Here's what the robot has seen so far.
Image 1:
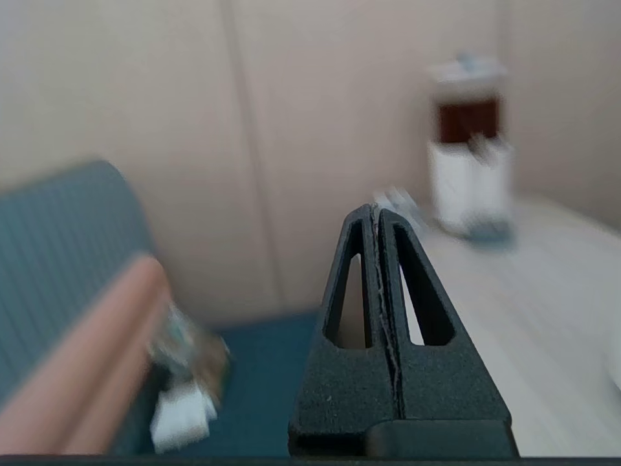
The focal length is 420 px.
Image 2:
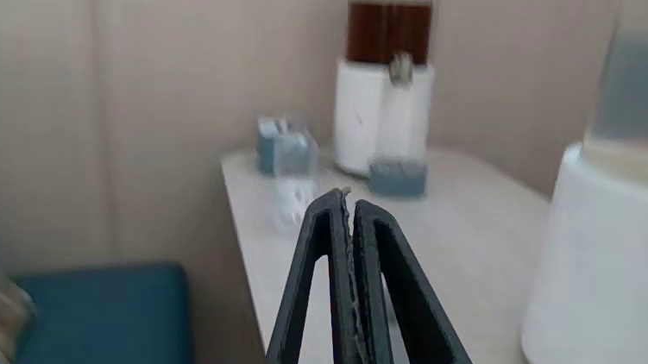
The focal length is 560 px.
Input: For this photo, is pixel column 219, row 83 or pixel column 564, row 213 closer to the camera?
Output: That would be pixel column 564, row 213.
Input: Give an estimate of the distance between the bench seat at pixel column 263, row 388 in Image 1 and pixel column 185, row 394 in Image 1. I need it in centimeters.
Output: I'd say 20 centimetres.
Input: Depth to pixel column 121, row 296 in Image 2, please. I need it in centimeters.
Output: The camera is 127 centimetres from pixel column 121, row 296 in Image 2.
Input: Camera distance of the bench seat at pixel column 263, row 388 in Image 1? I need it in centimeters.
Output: That's 116 centimetres.
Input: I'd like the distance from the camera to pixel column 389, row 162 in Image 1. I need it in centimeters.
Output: It's 142 centimetres away.
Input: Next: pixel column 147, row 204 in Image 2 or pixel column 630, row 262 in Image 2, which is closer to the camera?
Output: Pixel column 630, row 262 in Image 2, by the look of it.
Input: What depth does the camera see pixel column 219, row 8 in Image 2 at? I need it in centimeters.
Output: About 135 centimetres from the camera.
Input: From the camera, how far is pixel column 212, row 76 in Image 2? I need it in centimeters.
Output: 140 centimetres, roughly.
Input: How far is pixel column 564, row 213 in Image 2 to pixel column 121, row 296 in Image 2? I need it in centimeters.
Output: Just about 103 centimetres.
